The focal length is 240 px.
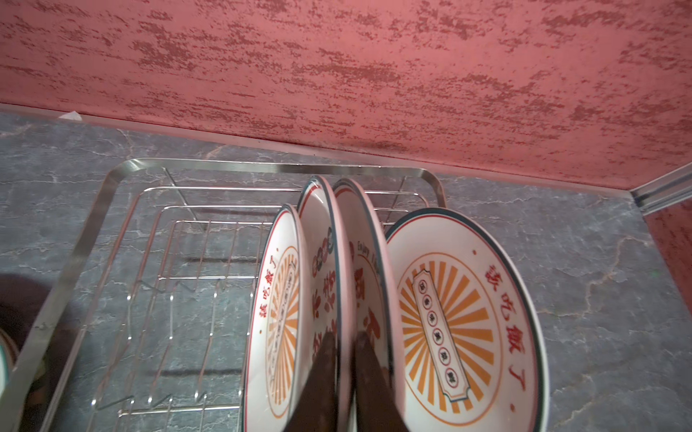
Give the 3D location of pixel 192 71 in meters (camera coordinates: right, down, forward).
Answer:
(-0.190, -0.165, 0.308)

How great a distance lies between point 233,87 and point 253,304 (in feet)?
0.85

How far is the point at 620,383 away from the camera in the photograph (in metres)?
0.28

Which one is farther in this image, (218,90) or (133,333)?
(218,90)

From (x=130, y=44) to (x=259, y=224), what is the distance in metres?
0.25

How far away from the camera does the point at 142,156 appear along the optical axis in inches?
13.86

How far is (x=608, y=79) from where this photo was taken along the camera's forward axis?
0.27 metres

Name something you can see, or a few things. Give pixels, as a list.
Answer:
- red-lettered plate (322,269)

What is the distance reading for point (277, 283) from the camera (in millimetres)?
228

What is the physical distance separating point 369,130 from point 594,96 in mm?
271

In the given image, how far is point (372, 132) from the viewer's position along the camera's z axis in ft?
1.21

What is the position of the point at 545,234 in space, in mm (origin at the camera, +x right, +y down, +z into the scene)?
(301, 34, 358)

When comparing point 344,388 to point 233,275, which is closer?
point 344,388

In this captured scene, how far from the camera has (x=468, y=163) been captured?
40.9cm

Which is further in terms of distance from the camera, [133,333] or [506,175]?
[506,175]

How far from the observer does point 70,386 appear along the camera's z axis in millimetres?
234

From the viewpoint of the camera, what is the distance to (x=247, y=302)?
0.28m

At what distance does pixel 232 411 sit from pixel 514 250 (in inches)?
15.32
